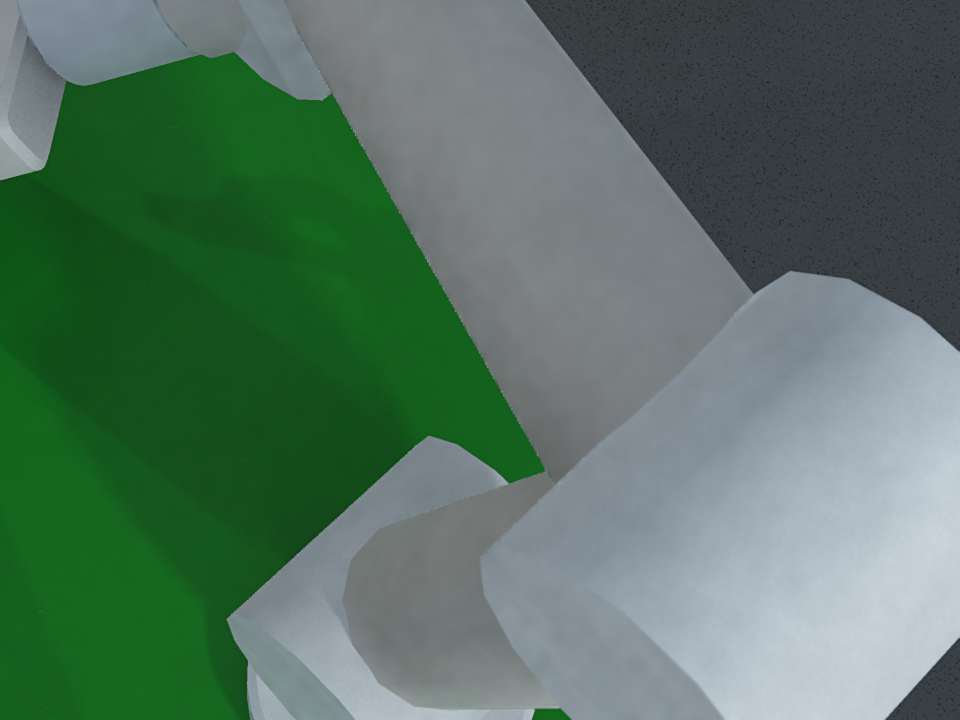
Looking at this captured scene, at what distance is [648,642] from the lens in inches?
17.66

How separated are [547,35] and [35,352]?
0.383m

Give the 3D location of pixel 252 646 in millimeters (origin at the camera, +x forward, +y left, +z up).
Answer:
(791, 88, -111)

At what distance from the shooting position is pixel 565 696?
0.523m

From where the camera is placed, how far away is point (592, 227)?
22.02 inches

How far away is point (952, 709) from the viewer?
69.54 inches

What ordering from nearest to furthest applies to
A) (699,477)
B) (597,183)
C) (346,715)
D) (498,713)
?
1. (699,477)
2. (597,183)
3. (346,715)
4. (498,713)

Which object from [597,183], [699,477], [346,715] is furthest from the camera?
[346,715]

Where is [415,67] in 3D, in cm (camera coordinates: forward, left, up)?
(64.6, 2.0, 9.3)

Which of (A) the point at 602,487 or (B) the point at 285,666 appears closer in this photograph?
(A) the point at 602,487

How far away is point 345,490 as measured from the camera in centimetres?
94.8

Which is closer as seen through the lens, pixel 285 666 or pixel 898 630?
pixel 898 630

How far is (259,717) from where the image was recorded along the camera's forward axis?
2.854 feet

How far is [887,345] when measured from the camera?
48.0cm

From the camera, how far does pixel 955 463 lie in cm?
47.4

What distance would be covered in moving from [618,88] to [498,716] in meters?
1.176

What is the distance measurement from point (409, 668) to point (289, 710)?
0.142 meters

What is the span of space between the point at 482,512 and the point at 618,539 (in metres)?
0.171

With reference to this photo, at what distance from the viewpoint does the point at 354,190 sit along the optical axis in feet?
3.311

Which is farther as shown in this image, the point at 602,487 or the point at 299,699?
the point at 299,699

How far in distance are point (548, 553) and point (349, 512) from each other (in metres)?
0.332

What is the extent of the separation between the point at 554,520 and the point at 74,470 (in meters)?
0.506

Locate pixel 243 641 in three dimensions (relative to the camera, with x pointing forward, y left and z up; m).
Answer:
(0.797, 0.092, -0.110)
